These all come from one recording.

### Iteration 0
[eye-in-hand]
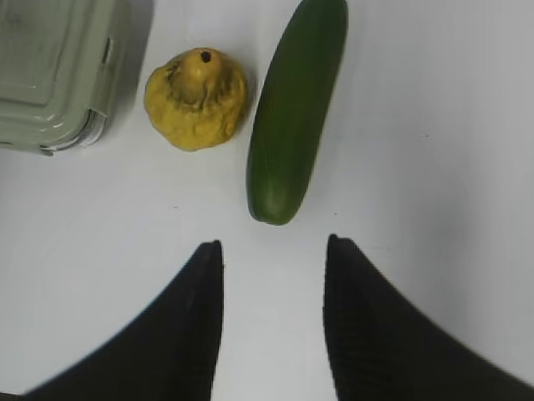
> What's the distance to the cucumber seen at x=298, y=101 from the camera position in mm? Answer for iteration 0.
The estimated depth of the cucumber seen at x=298, y=101 from the camera is 313 mm.

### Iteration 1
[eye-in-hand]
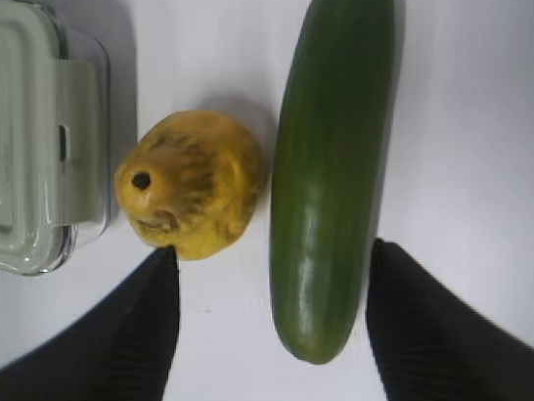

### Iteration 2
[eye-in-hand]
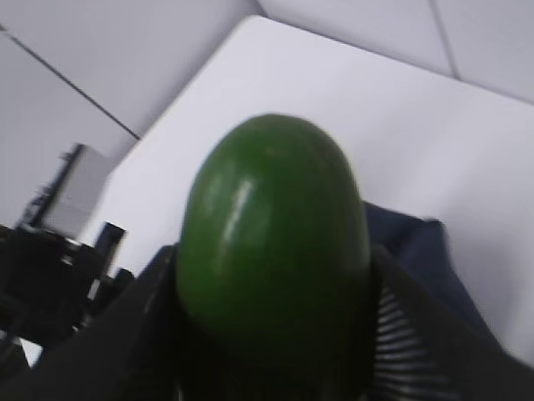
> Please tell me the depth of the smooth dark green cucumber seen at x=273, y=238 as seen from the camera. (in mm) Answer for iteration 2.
The distance between the camera and the smooth dark green cucumber seen at x=273, y=238 comes out to 87 mm.
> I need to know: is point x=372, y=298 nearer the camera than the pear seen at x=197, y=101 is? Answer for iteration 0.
yes
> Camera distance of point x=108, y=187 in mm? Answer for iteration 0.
The distance between the lens and point x=108, y=187 is 361 mm.
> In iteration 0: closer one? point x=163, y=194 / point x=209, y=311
Of the two, point x=163, y=194 and point x=209, y=311, the one nearest the camera is point x=209, y=311.
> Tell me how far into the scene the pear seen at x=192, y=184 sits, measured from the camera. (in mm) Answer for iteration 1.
Looking through the camera, the pear seen at x=192, y=184 is about 195 mm away.
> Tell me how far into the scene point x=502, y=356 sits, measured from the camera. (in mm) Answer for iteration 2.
From where the picture was taken, point x=502, y=356 is about 73 mm away.
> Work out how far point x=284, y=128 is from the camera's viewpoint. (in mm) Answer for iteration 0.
Point x=284, y=128 has a depth from the camera of 311 mm.
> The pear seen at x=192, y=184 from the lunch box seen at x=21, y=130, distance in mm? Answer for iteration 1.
In the real scene, the pear seen at x=192, y=184 and the lunch box seen at x=21, y=130 are separated by 106 mm, point to point.
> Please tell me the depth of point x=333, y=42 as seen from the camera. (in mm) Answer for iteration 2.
The depth of point x=333, y=42 is 650 mm.
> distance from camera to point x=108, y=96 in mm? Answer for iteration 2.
The estimated depth of point x=108, y=96 from the camera is 736 mm.
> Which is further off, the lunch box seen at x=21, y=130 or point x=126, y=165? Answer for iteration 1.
Of the lunch box seen at x=21, y=130 and point x=126, y=165, the more distant from the viewpoint is the lunch box seen at x=21, y=130.
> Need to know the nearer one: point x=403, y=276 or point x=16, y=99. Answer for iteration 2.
Between point x=16, y=99 and point x=403, y=276, the nearer to the camera turns out to be point x=403, y=276.
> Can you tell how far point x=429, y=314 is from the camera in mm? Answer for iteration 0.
The distance between the lens and point x=429, y=314 is 326 mm.
